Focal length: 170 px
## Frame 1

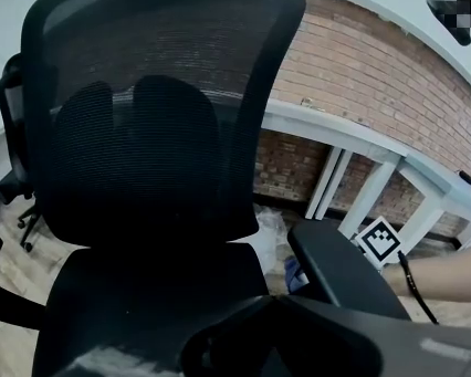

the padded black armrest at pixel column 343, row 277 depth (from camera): 13.1 cm
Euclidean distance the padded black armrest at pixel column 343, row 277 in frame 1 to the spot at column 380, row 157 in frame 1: 46.2 cm
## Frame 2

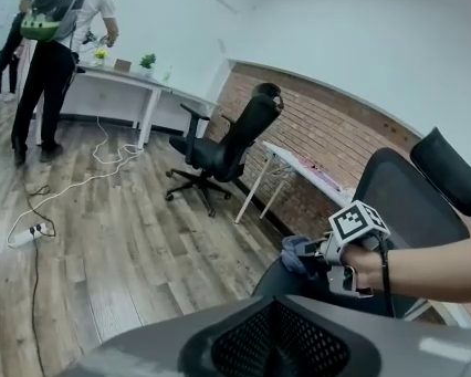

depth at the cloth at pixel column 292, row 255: 32.8 cm
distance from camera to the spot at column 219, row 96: 251.4 cm
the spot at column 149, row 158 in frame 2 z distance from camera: 178.3 cm
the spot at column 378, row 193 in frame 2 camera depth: 37.0 cm
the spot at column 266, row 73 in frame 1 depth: 24.3 cm
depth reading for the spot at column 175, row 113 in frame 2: 254.5 cm
